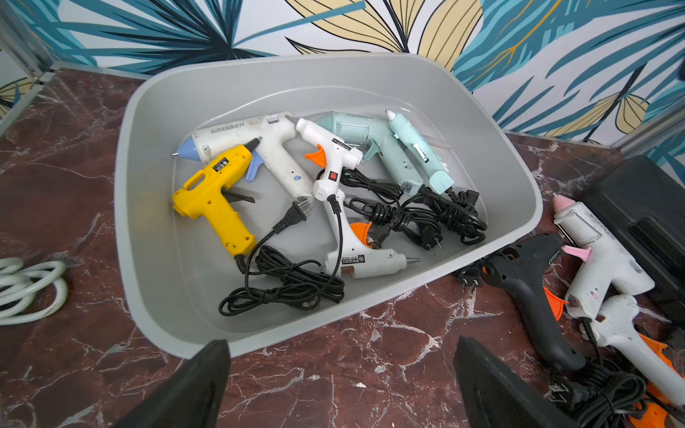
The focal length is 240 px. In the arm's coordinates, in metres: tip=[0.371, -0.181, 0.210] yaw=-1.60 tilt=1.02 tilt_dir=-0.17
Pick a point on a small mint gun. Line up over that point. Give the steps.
Small mint gun: pixel (360, 130)
Going straight down, the gripper lands at: (302, 357)
Offset right in the image ≈ 0.060 m
Offset up in the image ≈ 0.286 m
Image right, in the arm's axes = (cos(yaw), sin(yaw)) = (cos(-1.60), sin(-1.60)) = (-0.029, -1.000)
Image up, in the arm's axes = (-sin(yaw), cos(yaw)) = (1.000, -0.029)
Move = offset right * image right + offset up * image up = 0.060 * (-0.029, -1.000) + 0.286 * (1.000, -0.029) = (0.284, -0.068) m
Goal = tip + move = (0.371, -0.181) + (0.284, -0.068) = (0.655, -0.249) m
Distance to move = sqrt(0.284^2 + (-0.068)^2) = 0.292 m
Already lined up (within 0.02 m)? 0.292 >= 0.02, so no
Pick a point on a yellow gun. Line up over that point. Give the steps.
Yellow gun: pixel (198, 201)
Going straight down, the gripper lands at: (302, 357)
Offset right in the image ≈ -0.136 m
Offset up in the image ≈ 0.149 m
Image right, in the arm's axes = (cos(yaw), sin(yaw)) = (cos(-1.60), sin(-1.60)) = (-0.029, -1.000)
Image up, in the arm's axes = (-sin(yaw), cos(yaw)) = (1.000, -0.029)
Move = offset right * image right + offset up * image up = -0.136 * (-0.029, -1.000) + 0.149 * (1.000, -0.029) = (0.153, 0.132) m
Goal = tip + move = (0.371, -0.181) + (0.153, 0.132) = (0.524, -0.049) m
Distance to move = sqrt(0.153^2 + 0.132^2) = 0.202 m
Already lined up (within 0.02 m)? 0.202 >= 0.02, so no
